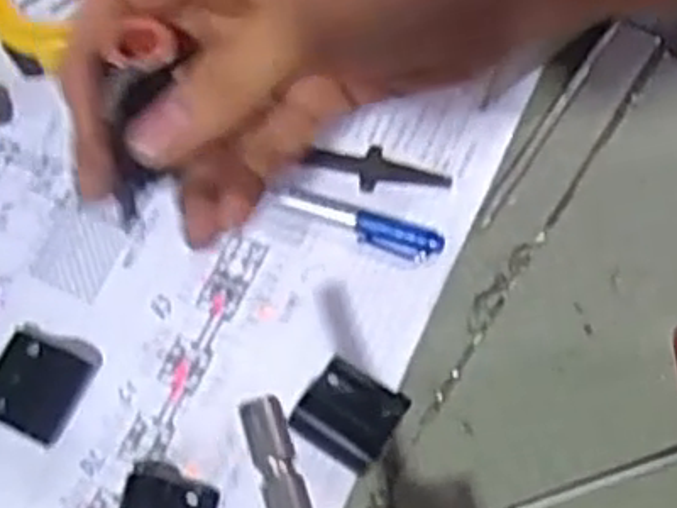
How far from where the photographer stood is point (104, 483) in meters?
0.453

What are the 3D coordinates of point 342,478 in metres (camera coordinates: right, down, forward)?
(0.002, 0.094, 0.450)

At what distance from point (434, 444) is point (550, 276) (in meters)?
0.094

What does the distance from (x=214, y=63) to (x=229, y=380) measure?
0.649ft

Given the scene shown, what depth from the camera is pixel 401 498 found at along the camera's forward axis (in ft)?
1.488

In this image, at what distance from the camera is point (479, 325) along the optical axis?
48.3cm

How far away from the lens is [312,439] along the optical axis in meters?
0.449

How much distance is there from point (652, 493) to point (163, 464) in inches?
8.12

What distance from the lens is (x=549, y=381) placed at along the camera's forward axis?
18.77 inches

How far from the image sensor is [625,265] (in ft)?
1.624

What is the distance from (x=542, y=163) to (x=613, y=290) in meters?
0.068

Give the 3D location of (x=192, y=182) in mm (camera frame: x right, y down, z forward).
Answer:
(-44, -22, 328)

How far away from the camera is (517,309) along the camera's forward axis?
48.7 cm

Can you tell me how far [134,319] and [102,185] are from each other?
16.2cm

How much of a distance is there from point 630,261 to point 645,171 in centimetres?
4.5

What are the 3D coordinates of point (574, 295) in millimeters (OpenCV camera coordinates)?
(106, 19, 489)

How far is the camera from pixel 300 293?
0.481m

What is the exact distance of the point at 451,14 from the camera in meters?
0.306
